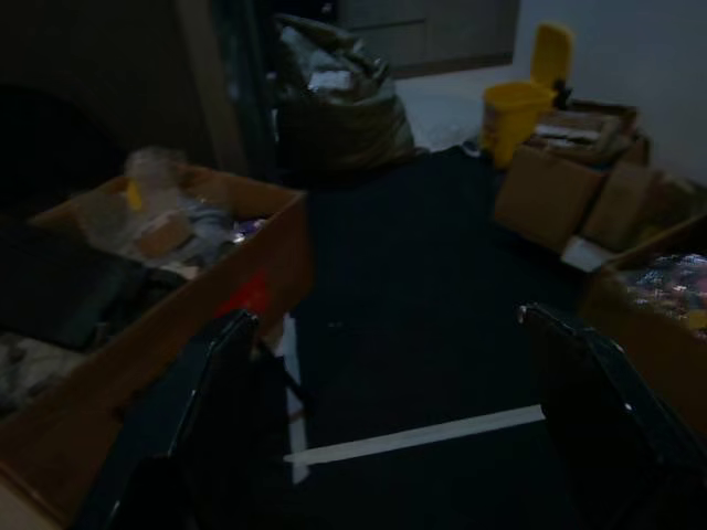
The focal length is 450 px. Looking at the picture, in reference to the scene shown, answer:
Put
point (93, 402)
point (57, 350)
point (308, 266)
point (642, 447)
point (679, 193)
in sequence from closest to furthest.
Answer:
point (642, 447), point (93, 402), point (57, 350), point (308, 266), point (679, 193)

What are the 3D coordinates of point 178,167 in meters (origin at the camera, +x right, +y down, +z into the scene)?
(-0.296, -0.156, 0.744)

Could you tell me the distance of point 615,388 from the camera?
7.6 centimetres

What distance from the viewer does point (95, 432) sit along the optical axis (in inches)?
18.03

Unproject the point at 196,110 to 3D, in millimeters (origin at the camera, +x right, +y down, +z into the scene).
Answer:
(-305, -285, 853)

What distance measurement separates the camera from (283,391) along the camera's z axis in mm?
1050

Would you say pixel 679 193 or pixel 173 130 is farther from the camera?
pixel 679 193

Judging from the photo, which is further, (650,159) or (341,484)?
(650,159)

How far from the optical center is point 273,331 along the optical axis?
3.914 ft

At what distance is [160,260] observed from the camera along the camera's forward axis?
588 millimetres

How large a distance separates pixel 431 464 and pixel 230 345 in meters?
0.891

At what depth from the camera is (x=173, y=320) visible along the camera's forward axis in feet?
1.663

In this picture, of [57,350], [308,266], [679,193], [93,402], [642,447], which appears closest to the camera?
[642,447]

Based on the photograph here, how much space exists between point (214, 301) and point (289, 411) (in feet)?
1.740

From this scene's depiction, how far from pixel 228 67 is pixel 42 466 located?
2.385 feet

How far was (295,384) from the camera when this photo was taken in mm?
994

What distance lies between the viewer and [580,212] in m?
1.173

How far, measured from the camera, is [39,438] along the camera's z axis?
0.407m

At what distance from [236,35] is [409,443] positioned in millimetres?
973

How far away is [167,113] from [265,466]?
71.8 centimetres

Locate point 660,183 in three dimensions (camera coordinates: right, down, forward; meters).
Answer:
(0.703, -0.181, 1.047)

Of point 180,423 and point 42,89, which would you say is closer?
point 180,423

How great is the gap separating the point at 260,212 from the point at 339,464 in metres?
0.531
